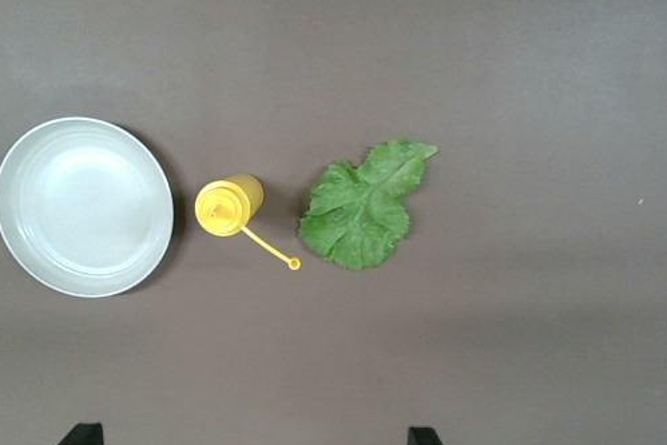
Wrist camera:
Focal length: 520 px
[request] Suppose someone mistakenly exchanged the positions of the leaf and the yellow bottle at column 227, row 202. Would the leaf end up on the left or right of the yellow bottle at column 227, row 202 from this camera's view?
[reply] left
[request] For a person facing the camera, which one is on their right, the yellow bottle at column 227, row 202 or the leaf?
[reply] the yellow bottle
